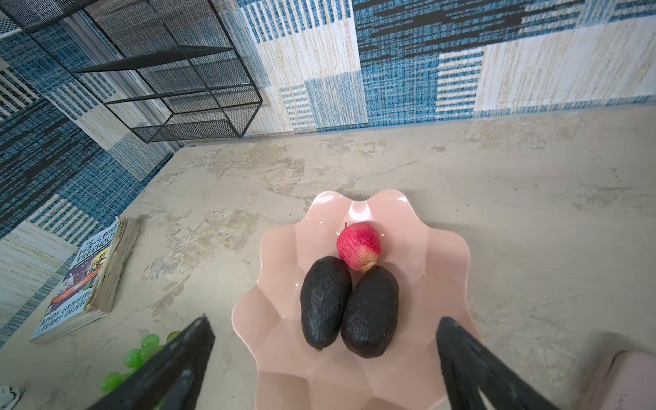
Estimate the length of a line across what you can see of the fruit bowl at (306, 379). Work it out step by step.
True size ~ 23.8 cm
Edges: (240, 299), (465, 299)
Size in pixels = 465 - 240 = 225 px
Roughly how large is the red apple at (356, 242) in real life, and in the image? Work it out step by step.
True size ~ 5.3 cm
Edges: (346, 227), (373, 264)
Size in pixels = sqrt((373 - 346)**2 + (264 - 227)**2) = 46 px
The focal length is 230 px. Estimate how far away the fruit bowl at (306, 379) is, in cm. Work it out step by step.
Distance from the camera = focal length * true size / size in pixels = 230 * 23.8 / 225 = 24.3 cm
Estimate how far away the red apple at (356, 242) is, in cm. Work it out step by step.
Distance from the camera = focal length * true size / size in pixels = 230 * 5.3 / 46 = 26.5 cm
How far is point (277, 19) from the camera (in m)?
0.442
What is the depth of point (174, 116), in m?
0.672
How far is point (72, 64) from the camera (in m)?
0.550
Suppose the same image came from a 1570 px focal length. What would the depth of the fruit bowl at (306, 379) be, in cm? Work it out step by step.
Distance from the camera = focal length * true size / size in pixels = 1570 * 23.8 / 225 = 166.1 cm
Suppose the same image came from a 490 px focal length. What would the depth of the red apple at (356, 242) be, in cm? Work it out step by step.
Distance from the camera = focal length * true size / size in pixels = 490 * 5.3 / 46 = 56.5 cm
